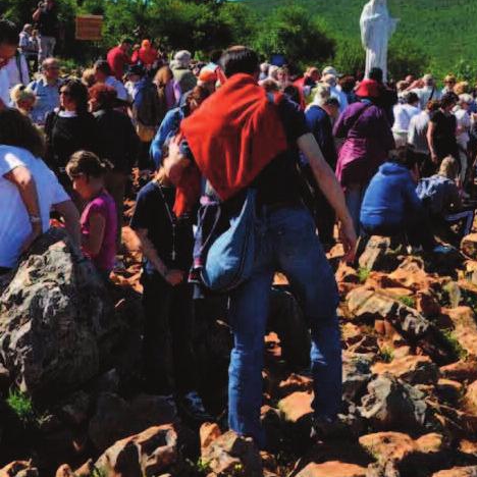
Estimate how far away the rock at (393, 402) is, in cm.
470.3
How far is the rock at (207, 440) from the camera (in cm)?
428.5
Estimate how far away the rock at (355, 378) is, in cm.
493.8
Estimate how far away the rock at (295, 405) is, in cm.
472.7
